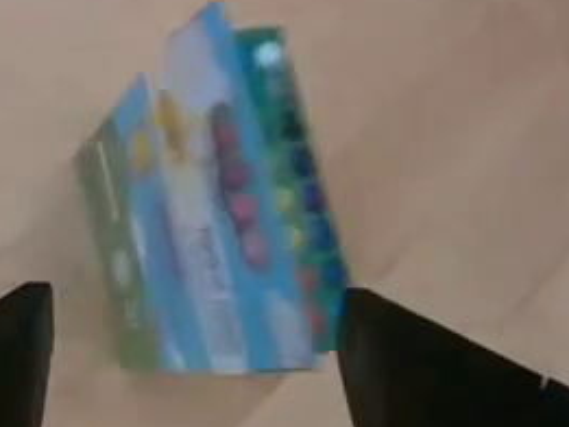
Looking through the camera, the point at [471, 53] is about 32.7 cm away.
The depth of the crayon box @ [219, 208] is 14.6 cm.
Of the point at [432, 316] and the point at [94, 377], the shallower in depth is the point at [94, 377].
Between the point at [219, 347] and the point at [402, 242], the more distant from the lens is the point at [402, 242].
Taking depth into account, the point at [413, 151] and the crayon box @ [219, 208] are 16.8 cm apart.
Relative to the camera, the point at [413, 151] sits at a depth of 30.0 cm.
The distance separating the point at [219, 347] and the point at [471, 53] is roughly 22.1 cm.
